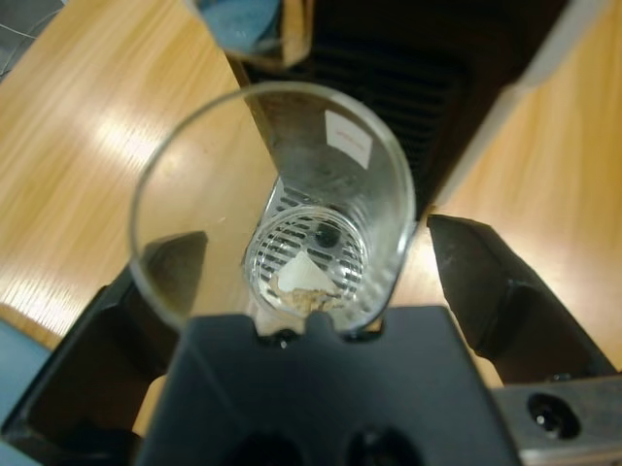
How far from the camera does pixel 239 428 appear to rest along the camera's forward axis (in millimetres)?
42

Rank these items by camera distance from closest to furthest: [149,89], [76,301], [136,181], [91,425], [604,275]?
[91,425], [604,275], [76,301], [136,181], [149,89]

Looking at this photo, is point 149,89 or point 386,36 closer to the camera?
point 386,36

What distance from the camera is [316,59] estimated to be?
8.2 centimetres

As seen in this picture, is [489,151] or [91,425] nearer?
[91,425]

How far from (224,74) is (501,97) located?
0.727 feet

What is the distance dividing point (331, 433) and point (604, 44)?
1.033 feet

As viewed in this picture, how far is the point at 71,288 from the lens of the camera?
193mm

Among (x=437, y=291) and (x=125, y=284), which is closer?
(x=125, y=284)

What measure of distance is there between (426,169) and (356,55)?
0.05 m

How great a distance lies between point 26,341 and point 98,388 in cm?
18.3

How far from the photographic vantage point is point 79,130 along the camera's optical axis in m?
0.23

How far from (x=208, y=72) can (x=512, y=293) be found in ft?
0.85

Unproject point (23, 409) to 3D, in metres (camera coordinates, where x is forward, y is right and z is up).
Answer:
(0.051, -0.054, -0.029)

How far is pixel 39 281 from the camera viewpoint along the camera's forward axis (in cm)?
19.7

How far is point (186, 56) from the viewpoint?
0.784ft

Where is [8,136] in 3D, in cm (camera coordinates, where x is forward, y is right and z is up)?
(23.9, -26.8, 10.0)

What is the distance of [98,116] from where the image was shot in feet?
0.76

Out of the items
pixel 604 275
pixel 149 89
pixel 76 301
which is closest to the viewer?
pixel 604 275

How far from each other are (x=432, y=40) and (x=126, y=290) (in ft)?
0.32

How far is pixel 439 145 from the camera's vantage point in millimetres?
97

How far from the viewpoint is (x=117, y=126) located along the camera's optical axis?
0.23m

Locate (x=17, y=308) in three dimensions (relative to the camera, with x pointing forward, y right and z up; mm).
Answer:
(193, -207, -39)
